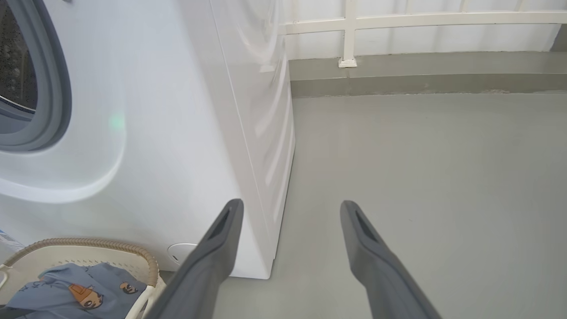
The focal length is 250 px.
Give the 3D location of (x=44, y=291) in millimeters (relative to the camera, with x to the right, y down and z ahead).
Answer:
(-261, 144, 249)

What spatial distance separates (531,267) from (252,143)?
18.81 inches

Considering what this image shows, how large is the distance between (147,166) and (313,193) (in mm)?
375

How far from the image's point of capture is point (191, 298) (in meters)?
0.06

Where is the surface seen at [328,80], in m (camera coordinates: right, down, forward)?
(0.155, -0.272, 0.853)

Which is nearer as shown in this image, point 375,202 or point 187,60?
point 187,60

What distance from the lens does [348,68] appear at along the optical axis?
35.27 inches

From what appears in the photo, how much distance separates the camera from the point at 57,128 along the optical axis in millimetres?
261

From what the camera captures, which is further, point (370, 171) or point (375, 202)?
point (370, 171)

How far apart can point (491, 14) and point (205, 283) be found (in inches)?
43.99

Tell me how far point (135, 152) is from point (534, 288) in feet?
1.87

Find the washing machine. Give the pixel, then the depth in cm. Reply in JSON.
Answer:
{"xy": [164, 111], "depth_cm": 20.7}

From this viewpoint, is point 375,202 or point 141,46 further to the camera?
point 375,202

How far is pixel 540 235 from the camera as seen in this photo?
404 millimetres

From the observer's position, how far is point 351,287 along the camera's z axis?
1.257 ft

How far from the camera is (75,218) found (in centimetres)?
34.6

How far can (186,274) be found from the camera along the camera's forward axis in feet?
0.20

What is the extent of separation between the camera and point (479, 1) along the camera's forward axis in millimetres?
787
